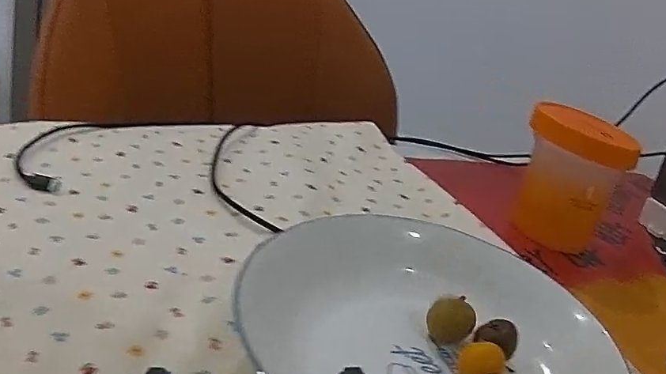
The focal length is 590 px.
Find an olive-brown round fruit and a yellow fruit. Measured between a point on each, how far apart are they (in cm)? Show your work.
Olive-brown round fruit: at (450, 319), depth: about 29.5 cm
Yellow fruit: at (481, 357), depth: about 27.1 cm
Offset in the image plane: about 1.9 cm
Depth offset = 29.5 - 27.1 = 2.4 cm
Total distance = sqrt(offset in the image plane^2 + depth offset^2) = sqrt(1.9^2 + 2.4^2) = 3.1 cm
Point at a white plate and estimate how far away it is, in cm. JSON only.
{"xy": [335, 293], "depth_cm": 31.8}
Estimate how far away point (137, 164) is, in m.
0.444
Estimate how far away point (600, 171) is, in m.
0.412
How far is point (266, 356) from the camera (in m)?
0.239
